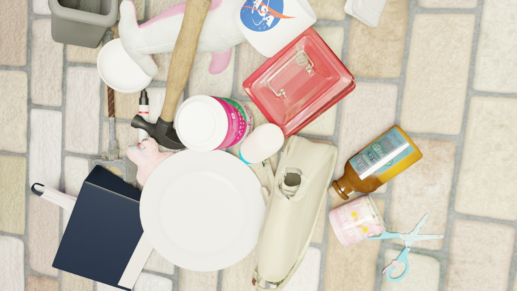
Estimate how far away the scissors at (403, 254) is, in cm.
64.1
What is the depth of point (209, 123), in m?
0.590
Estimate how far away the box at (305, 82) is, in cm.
63.0
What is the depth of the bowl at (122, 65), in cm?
73.0
